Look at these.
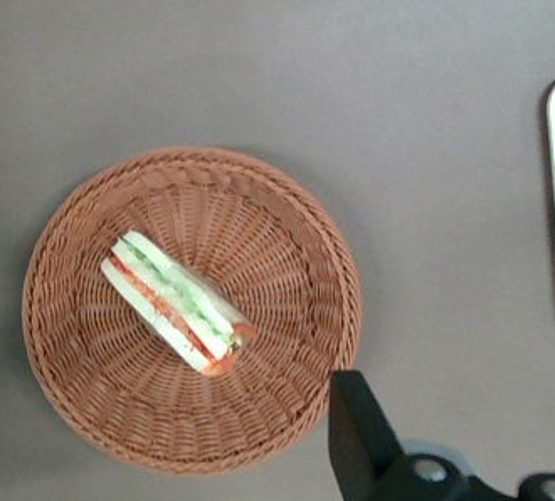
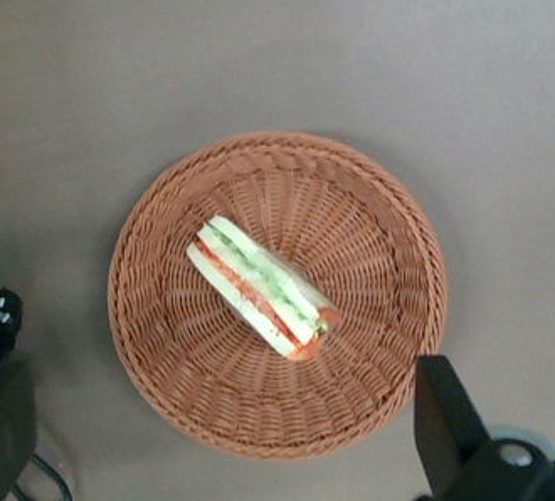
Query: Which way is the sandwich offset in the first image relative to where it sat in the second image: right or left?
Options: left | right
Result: left
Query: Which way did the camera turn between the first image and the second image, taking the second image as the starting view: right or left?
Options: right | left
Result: right
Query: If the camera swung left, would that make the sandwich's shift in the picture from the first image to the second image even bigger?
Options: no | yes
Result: yes
